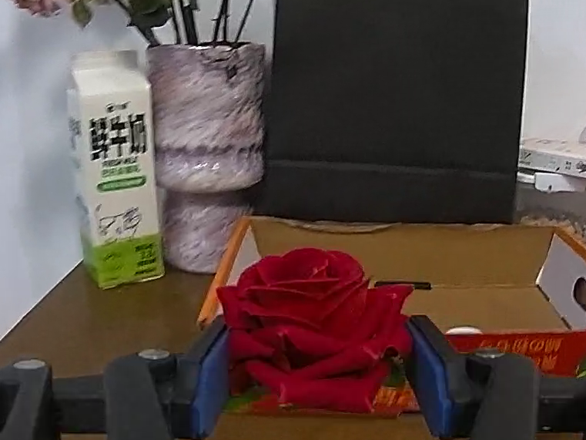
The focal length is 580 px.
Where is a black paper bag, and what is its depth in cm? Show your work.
Pixel: (395, 99)
Opposite edges: (272, 45), (526, 63)
Size in the image = sqrt((526 - 272)**2 + (63 - 45)**2) = 255 px
True size ~ 25.0 cm
Distance from the camera = focal length * true size / size in the image = 580 * 25.0 / 255 = 56.9 cm
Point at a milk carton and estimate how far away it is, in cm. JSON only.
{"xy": [112, 167], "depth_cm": 53.4}
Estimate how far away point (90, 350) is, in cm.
44.1
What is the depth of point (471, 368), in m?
0.106
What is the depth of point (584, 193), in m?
0.577
